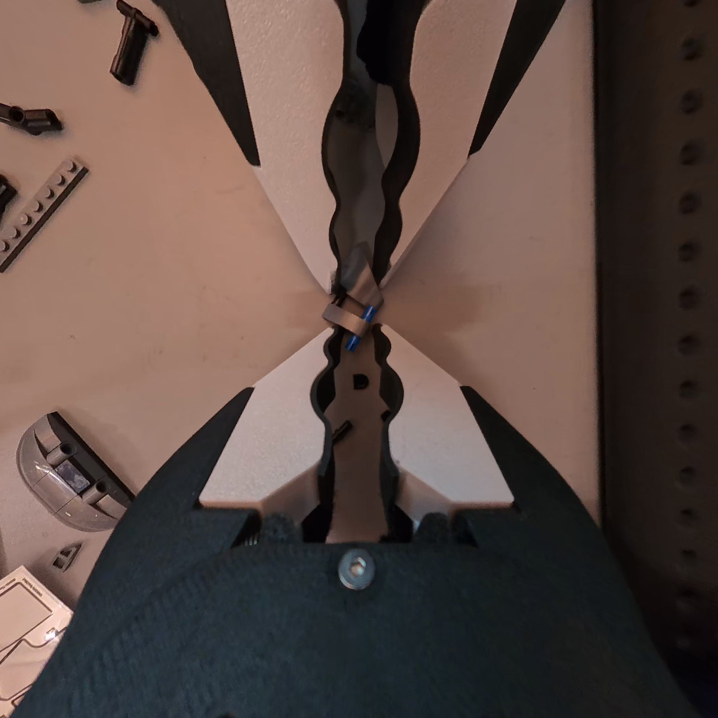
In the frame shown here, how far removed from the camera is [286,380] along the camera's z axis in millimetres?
97

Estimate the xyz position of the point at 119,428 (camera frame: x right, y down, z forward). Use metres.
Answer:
(-0.122, 0.035, 0.153)

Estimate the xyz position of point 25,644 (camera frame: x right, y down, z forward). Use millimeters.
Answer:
(-168, 144, 152)

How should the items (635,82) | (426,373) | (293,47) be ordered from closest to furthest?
1. (293,47)
2. (426,373)
3. (635,82)

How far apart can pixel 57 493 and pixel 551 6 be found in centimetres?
25.1

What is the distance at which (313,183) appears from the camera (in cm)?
9.4

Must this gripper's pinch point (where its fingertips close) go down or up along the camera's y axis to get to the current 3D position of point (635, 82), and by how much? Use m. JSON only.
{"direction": "up", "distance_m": 0.112}

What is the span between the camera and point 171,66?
14.0cm

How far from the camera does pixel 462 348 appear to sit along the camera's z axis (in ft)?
0.527

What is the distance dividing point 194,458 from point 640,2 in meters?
0.254

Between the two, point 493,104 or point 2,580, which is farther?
point 2,580

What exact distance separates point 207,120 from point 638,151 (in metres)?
0.204

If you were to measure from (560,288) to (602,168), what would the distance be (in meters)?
0.062

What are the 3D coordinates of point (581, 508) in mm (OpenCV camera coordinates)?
(46, 31, 62)

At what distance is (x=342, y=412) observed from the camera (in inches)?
6.29

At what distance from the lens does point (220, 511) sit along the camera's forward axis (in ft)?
0.202

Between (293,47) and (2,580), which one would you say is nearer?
(293,47)

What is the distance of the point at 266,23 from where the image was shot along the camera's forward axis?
0.066 m

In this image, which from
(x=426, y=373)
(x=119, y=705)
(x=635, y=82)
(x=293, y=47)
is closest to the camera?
(x=119, y=705)

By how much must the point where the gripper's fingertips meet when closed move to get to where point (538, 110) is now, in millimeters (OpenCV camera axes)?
(90, -109, 0)

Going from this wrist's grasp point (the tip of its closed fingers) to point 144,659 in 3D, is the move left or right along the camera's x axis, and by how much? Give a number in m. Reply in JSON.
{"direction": "left", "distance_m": 0.029}

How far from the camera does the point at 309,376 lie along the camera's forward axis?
9.9 centimetres

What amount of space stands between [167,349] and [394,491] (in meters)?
0.137

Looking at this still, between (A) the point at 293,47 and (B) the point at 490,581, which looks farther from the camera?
(A) the point at 293,47

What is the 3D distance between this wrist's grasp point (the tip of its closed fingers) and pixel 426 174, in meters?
0.073

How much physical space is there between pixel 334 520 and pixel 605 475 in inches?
5.95

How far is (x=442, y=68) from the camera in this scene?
0.078 meters
